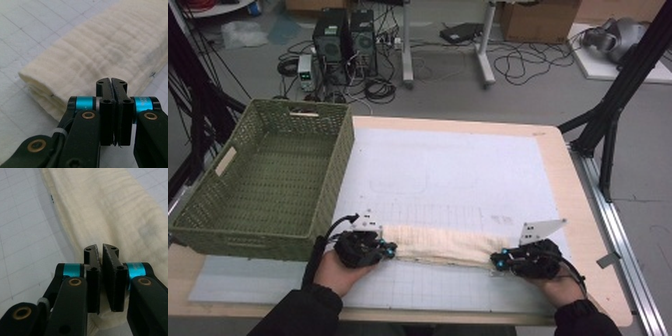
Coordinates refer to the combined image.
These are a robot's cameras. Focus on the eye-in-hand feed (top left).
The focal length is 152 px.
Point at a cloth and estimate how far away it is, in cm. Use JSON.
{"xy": [115, 45], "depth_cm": 11.9}
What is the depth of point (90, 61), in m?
0.102
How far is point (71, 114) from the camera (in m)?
0.075
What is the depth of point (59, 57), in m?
0.100
